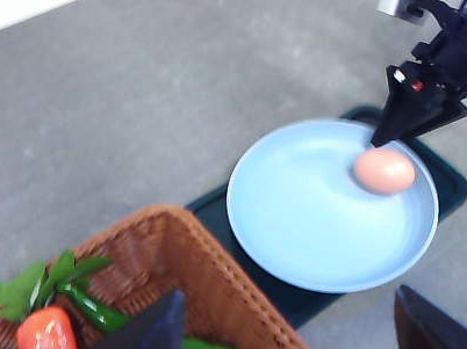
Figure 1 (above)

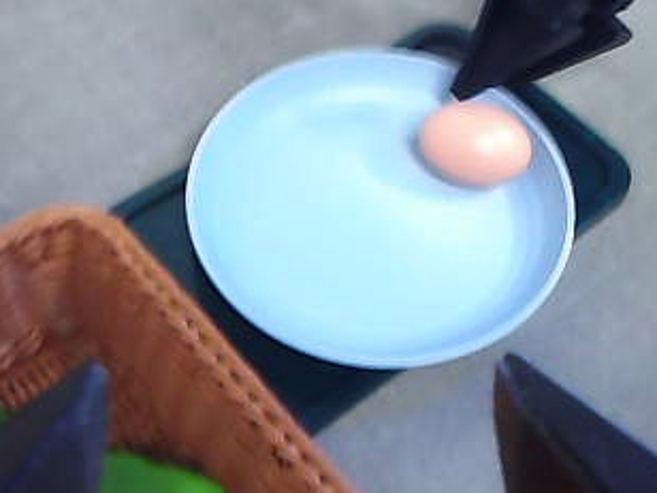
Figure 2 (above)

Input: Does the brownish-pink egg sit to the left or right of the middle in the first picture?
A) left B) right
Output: B
